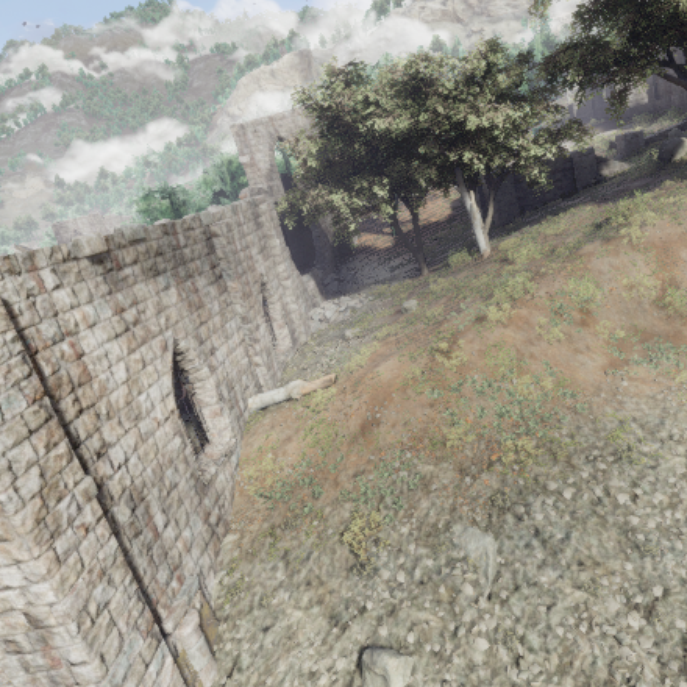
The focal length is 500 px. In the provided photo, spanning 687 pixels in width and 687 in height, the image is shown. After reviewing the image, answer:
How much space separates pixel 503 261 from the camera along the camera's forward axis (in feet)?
63.4

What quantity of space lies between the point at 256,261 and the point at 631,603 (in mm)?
15549

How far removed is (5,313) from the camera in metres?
7.81

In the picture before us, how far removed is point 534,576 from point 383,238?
2966cm

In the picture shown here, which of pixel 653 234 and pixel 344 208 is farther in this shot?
pixel 344 208

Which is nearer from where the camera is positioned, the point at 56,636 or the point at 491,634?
the point at 56,636

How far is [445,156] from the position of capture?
1873 centimetres

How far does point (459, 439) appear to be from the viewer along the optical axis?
40.2ft

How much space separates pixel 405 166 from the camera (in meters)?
20.1

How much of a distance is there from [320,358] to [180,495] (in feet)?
25.9

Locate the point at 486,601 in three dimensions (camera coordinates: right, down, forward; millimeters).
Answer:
(2708, 4781, 9458)

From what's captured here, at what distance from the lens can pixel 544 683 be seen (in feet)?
26.9

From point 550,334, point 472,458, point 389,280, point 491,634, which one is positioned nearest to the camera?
point 491,634

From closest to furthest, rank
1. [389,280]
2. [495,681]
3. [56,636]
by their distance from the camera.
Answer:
[56,636] < [495,681] < [389,280]

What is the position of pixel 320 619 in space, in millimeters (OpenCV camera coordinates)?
(-374, 5385, 10428)

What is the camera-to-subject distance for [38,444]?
7882 millimetres

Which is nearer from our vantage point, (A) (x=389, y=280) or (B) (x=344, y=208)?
(B) (x=344, y=208)

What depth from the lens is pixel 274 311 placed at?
20.5 m

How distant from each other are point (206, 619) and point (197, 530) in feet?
5.62

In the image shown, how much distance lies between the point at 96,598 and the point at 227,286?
9638mm

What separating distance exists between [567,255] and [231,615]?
14.5 m

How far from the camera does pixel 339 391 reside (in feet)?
48.0

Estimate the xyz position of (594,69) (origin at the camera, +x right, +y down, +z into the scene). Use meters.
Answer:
(9.83, -10.77, 17.83)
